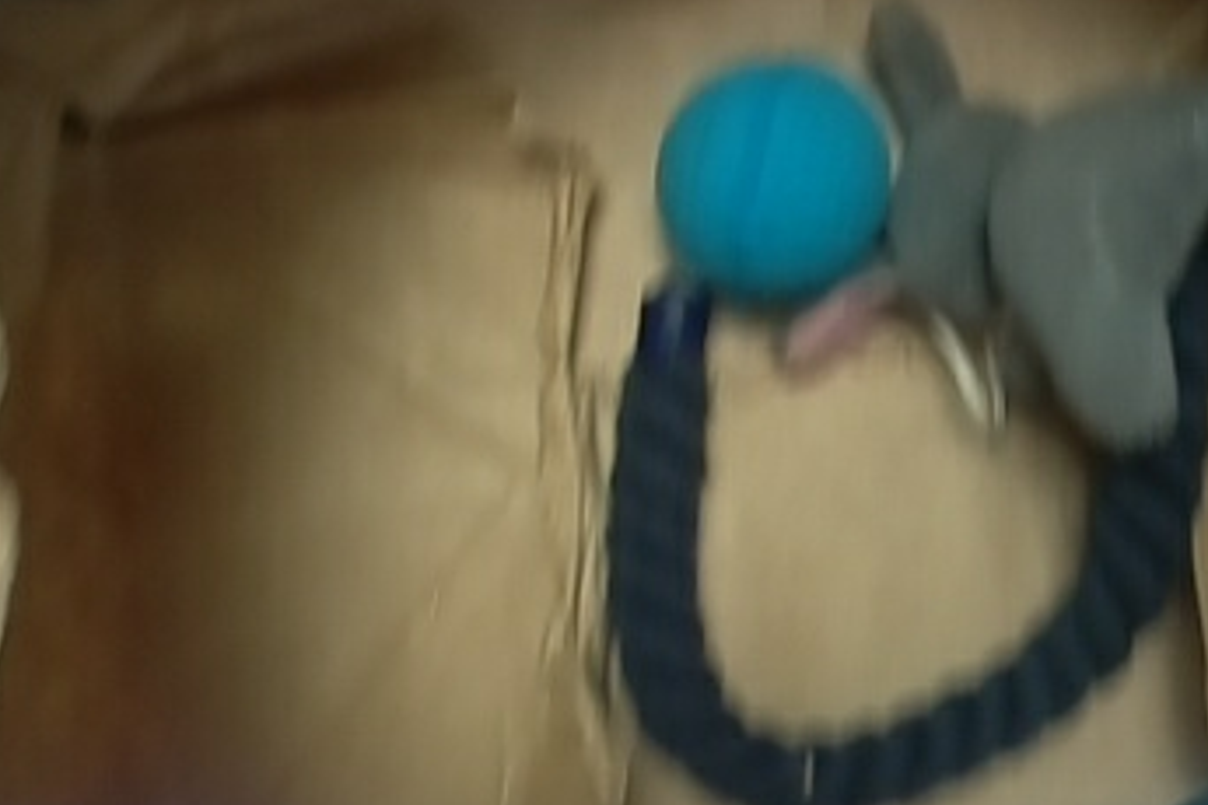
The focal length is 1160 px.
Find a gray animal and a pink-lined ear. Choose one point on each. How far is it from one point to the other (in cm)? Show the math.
Gray animal: pixel (1059, 225), depth: about 17.5 cm
Pink-lined ear: pixel (838, 320), depth: about 20.9 cm
Difference across the image: about 3.0 cm
Depth difference = 20.9 - 17.5 = 3.4 cm
Straight-line distance = sqrt(difference across the image^2 + depth difference^2) = sqrt(3.0^2 + 3.4^2) = 4.5 cm
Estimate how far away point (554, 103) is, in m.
0.221
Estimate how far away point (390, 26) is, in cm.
21.7
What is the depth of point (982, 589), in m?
0.219
